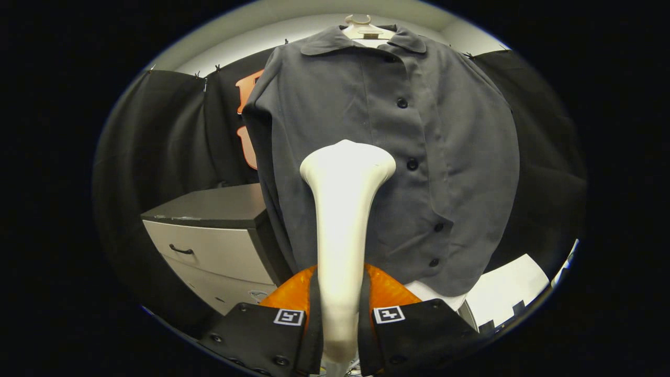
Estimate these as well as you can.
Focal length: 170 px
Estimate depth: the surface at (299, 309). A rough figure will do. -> The camera is 7 centimetres from the surface at (299, 309).
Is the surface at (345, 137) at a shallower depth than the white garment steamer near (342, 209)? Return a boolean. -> False
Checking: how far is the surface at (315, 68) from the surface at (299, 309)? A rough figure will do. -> About 32 centimetres.
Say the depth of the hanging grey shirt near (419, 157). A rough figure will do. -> I'd say 21 centimetres.
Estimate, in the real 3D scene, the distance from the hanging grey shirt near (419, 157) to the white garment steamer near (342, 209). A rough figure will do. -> ~15 centimetres
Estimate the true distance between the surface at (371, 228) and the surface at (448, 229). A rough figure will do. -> Roughly 12 centimetres.
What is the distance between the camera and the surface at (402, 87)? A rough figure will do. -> The camera is 19 centimetres from the surface at (402, 87).
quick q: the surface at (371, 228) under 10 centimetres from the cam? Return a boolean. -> False
